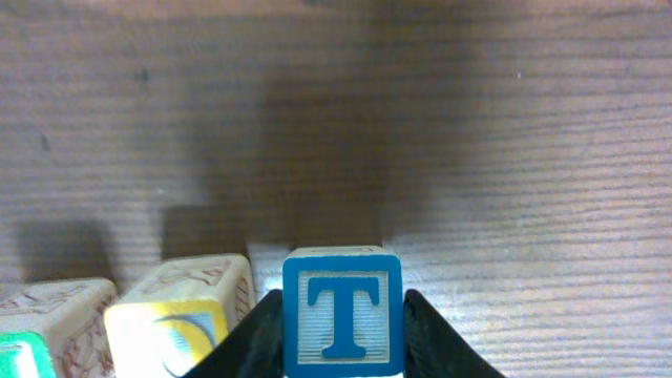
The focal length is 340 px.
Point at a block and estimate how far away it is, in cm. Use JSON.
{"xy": [341, 279], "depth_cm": 8.2}
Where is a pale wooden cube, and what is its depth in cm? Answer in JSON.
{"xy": [171, 319], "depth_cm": 8.5}
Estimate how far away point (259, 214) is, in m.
0.110
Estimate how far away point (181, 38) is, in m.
0.099
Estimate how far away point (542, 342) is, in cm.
12.3
